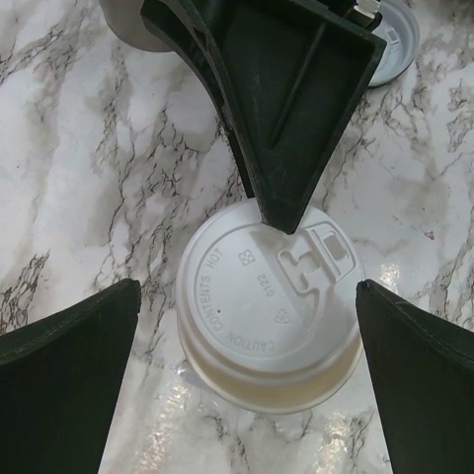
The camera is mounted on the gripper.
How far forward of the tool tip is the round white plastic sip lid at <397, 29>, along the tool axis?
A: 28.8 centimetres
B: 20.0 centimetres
A
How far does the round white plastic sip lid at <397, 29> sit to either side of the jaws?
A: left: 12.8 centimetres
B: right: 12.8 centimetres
B
